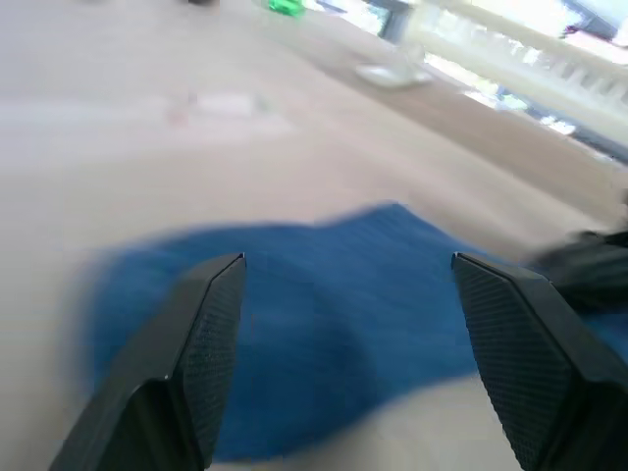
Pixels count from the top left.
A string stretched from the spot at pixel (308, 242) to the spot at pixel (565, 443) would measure 9.8 cm.
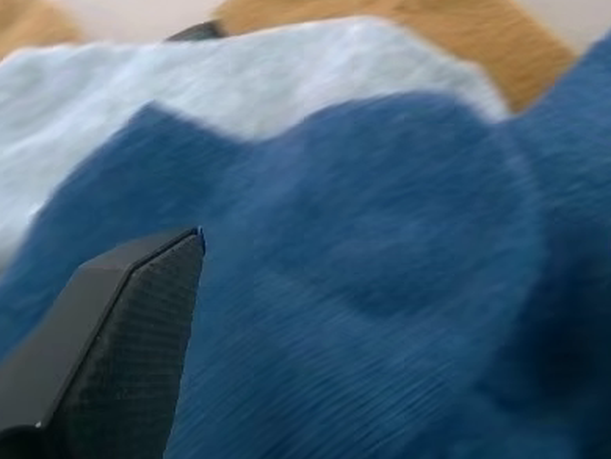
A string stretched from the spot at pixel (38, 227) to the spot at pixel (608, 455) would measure 11.6 cm.
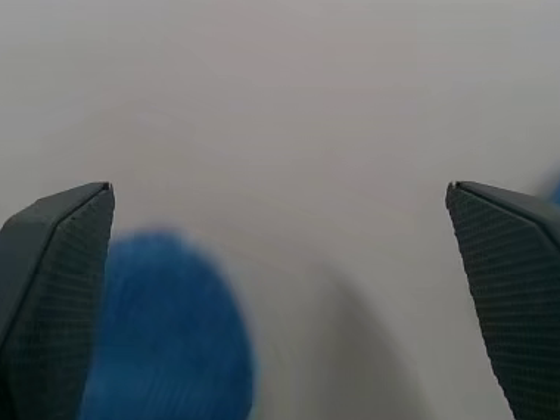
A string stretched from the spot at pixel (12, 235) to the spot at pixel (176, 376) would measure 3.9 cm.
